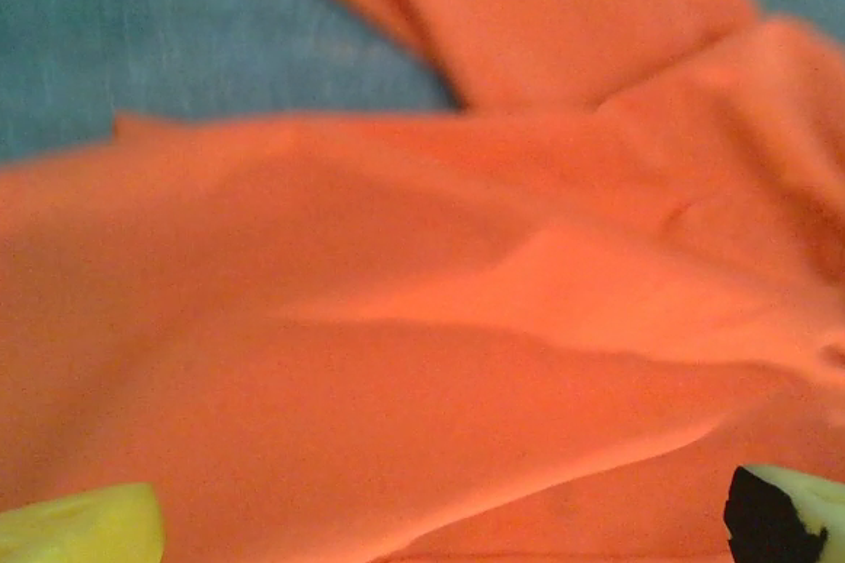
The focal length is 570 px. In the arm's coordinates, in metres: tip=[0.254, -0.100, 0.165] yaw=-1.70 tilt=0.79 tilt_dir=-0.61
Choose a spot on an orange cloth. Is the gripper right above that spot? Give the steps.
Orange cloth: at (442, 374)
Where the gripper would land: (289, 454)
Gap right in the image: about 0.063 m
Gap up in the image: about 0.031 m
Image right, in the arm's axes = (cos(yaw), sin(yaw)) = (cos(-1.70), sin(-1.70)) = (-0.129, -0.992)
Image up, in the arm's axes = (-sin(yaw), cos(yaw)) = (0.992, -0.129)
Move = gap right * image right + gap up * image up = 0.063 * (-0.129, -0.992) + 0.031 * (0.992, -0.129) = (0.023, -0.066) m
New position = tip + move = (0.254, -0.100) + (0.023, -0.066) = (0.277, -0.166) m
Length of the move = sqrt(0.023^2 + (-0.066)^2) = 0.070 m
Lined up (within 0.02 m)? 0.070 >= 0.02, so no
